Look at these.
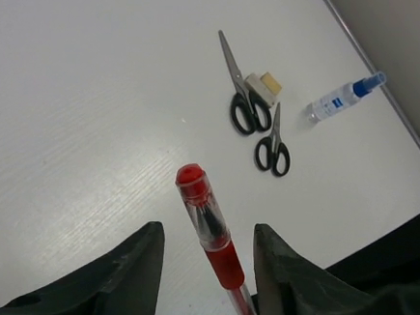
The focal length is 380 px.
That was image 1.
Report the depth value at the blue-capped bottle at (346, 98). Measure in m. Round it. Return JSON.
{"value_m": 0.53}

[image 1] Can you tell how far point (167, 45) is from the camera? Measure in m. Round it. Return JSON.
{"value_m": 0.50}

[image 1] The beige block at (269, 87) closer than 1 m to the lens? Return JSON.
{"value": true}

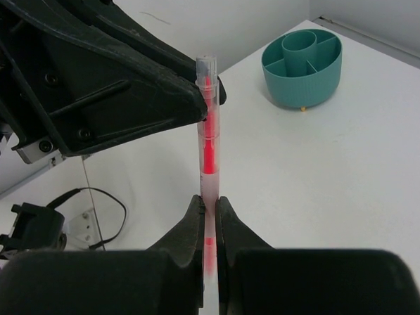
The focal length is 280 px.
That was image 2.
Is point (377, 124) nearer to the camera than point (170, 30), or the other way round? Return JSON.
{"value": "point (377, 124)"}

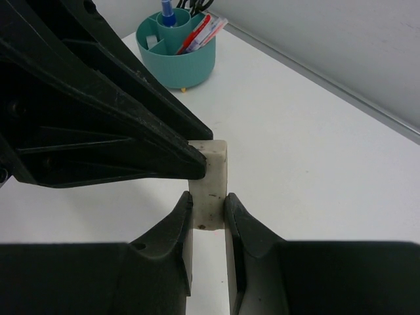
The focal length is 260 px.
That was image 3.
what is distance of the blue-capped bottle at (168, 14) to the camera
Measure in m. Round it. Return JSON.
{"value_m": 0.43}

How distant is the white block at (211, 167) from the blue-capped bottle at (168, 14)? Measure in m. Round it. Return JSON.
{"value_m": 0.39}

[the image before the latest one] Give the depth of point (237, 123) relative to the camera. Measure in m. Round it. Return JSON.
{"value_m": 0.60}

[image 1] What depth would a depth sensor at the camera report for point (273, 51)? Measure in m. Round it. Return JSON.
{"value_m": 0.60}

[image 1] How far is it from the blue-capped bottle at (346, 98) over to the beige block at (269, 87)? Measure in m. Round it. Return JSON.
{"value_m": 0.11}

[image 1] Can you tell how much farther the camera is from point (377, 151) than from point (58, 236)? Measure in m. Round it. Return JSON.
{"value_m": 0.30}

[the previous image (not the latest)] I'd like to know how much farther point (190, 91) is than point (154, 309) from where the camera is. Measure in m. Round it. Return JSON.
{"value_m": 0.07}

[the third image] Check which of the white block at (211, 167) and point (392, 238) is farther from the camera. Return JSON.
{"value": "point (392, 238)"}

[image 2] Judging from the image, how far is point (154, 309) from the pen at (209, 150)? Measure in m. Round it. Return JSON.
{"value_m": 0.09}

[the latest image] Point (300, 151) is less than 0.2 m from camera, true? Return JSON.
{"value": false}

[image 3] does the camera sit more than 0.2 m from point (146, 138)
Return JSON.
{"value": false}

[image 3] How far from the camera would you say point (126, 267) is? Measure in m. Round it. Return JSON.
{"value_m": 0.03}

